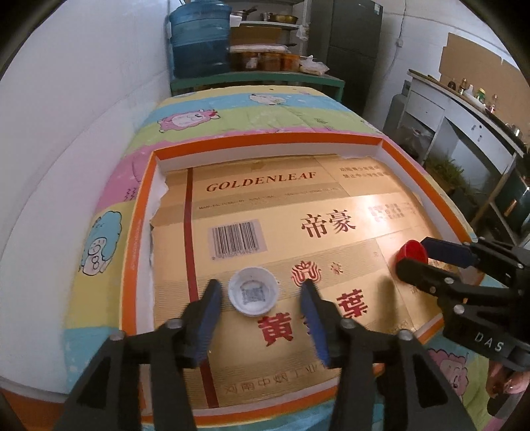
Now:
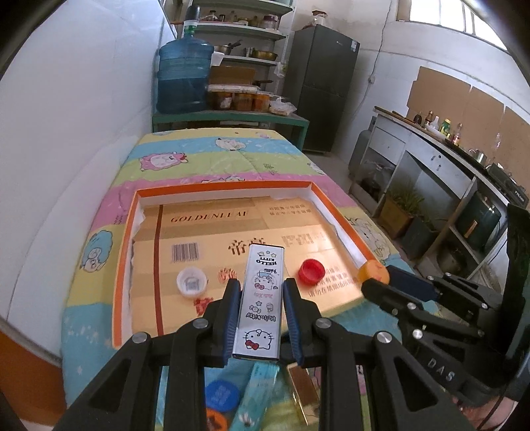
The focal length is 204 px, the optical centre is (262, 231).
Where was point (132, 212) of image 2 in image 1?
[146, 180]
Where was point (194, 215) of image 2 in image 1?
[240, 179]
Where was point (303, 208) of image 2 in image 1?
[378, 169]
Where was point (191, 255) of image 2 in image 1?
[246, 242]
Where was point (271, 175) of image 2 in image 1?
[328, 130]
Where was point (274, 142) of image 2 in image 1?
[318, 98]
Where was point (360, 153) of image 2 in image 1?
[396, 118]
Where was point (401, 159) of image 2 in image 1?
[441, 126]
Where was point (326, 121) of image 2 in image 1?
[356, 84]
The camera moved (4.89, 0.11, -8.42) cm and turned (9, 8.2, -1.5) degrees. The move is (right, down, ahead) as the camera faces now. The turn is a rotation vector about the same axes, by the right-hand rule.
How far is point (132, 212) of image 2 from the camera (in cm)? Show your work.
Match in image 1: (146, 180)
Lens distortion: too large to triangulate
Depth ≈ 22.9 cm
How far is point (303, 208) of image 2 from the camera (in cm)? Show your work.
Match in image 1: (378, 169)
Lens distortion: too large to triangulate
Depth ≈ 33.9 cm
